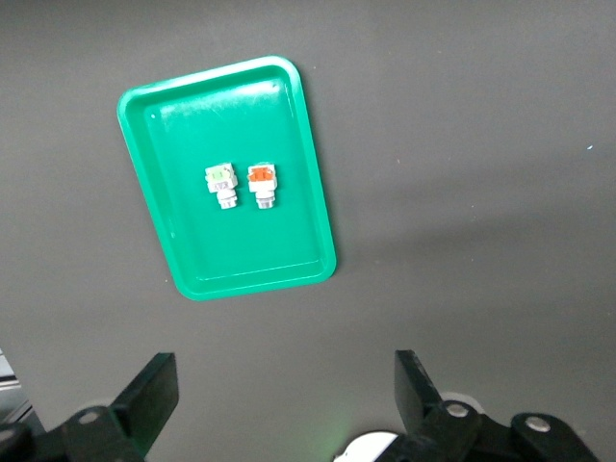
For my lab report, what is the width of the tray?
26.4 centimeters
What is the depth value of the tray?
53.8 centimeters
